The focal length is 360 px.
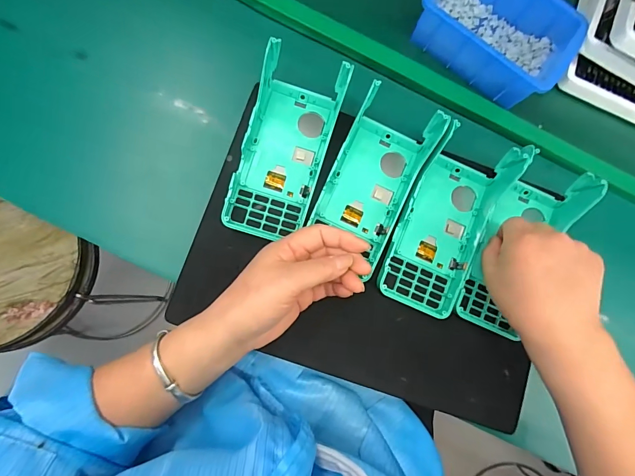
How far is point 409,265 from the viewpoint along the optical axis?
35.5cm

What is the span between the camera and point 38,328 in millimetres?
547

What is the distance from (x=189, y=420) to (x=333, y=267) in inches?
7.77

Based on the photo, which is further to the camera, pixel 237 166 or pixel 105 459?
pixel 237 166

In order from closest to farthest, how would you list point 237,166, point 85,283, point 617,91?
point 237,166 → point 617,91 → point 85,283

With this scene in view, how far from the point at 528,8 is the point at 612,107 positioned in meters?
0.14

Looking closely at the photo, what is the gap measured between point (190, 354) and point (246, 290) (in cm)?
6.1

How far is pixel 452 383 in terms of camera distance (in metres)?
0.35

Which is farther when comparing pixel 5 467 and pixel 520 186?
pixel 520 186

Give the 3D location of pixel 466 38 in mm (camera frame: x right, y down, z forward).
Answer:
(139, -188, 337)

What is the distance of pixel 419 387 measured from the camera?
1.125 ft

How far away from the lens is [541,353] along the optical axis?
0.886 ft

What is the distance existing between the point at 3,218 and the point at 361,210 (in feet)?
1.89

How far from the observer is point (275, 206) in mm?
344

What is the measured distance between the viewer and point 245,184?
0.34 m

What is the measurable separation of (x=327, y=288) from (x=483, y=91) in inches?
10.38

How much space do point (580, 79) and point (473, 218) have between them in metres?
0.20

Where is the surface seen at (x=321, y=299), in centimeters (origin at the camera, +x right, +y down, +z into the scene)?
(0.3, 5.5, 32.4)

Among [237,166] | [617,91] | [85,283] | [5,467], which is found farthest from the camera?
[85,283]

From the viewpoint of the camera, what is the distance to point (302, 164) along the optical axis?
1.150 feet

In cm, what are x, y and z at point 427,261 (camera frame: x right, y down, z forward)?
(10.8, 2.3, 35.2)

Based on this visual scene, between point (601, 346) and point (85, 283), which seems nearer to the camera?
point (601, 346)

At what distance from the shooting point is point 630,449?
0.746 ft
